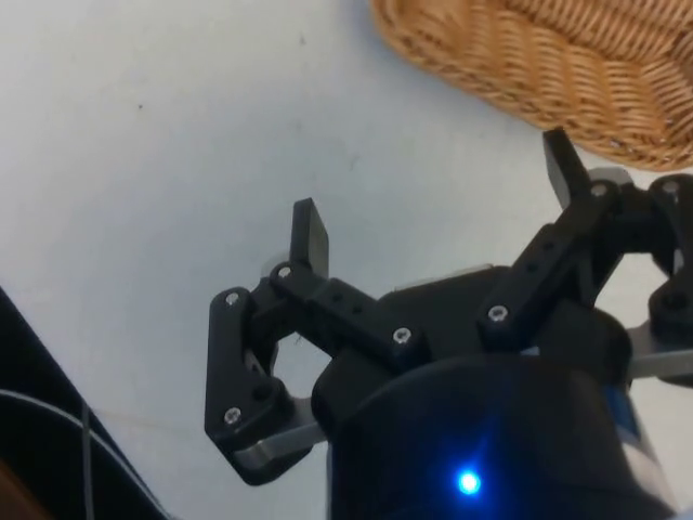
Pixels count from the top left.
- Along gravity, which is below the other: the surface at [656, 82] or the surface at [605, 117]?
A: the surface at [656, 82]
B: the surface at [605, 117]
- A
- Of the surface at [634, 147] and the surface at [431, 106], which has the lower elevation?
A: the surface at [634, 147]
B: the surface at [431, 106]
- B
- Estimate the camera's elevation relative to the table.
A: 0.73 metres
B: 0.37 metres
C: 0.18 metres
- B
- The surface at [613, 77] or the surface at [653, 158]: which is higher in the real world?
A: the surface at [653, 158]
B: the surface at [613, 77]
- A
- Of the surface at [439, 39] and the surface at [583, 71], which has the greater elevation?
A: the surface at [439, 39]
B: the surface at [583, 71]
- A
